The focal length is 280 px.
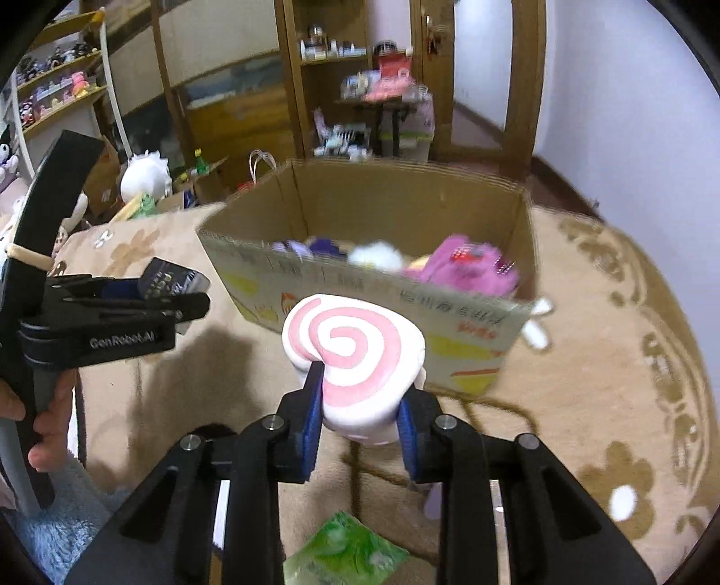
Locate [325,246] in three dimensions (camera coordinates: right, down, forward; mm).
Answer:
(-34, -52, 275)

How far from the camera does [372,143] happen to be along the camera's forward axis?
1.341 metres

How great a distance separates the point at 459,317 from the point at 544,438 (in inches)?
5.35

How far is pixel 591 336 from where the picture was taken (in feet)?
0.672

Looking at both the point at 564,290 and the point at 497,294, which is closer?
the point at 497,294

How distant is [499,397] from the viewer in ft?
0.622

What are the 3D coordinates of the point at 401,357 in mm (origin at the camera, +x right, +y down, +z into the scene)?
(16, 23, 106)

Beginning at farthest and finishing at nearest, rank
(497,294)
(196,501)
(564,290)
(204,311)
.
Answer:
1. (564,290)
2. (204,311)
3. (497,294)
4. (196,501)

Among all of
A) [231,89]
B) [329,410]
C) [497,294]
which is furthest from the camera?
[231,89]

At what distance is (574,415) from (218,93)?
1.704 metres

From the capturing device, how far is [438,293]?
13.1 cm

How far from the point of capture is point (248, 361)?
23.7cm

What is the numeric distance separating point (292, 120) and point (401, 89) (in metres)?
0.527

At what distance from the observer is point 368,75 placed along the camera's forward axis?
926mm

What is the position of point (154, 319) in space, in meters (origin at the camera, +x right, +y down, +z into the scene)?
(-0.097, 0.010, 0.105)

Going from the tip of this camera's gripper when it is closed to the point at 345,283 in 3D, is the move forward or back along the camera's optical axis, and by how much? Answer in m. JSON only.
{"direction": "forward", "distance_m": 0.026}

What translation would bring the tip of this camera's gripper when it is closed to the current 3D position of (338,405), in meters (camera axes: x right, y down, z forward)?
(-0.009, 0.002, -0.033)

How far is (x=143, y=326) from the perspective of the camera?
10.0cm

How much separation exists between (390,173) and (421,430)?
0.748ft

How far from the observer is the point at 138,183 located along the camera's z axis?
0.730 meters

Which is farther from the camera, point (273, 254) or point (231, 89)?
point (231, 89)

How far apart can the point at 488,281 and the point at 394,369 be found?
0.083 meters

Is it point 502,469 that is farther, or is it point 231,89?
point 231,89

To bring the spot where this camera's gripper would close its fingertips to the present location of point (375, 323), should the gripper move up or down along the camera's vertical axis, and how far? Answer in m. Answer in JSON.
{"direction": "up", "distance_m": 0.026}

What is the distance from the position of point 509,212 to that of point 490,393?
15.6 cm

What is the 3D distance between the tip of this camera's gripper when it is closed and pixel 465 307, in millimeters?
60

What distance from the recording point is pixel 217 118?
3.632 feet
